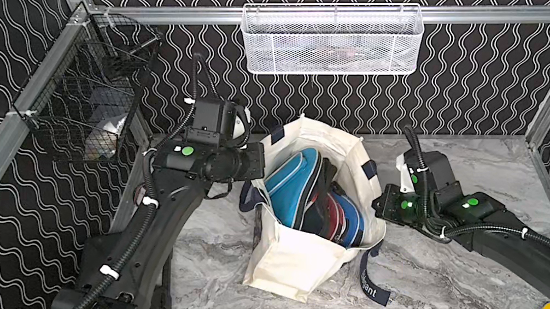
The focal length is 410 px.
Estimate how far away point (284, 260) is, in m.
0.808
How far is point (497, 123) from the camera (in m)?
1.239
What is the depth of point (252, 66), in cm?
92.0
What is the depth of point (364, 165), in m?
0.879
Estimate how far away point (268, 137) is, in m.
0.834
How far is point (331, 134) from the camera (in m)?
0.896
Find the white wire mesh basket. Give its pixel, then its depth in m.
(333, 37), 1.296 m
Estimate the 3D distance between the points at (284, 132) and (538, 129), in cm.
80.8
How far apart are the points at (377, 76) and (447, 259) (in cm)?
51.7
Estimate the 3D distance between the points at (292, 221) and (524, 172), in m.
0.747
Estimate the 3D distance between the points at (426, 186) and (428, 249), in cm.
39.0
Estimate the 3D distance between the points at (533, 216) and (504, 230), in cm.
60.4
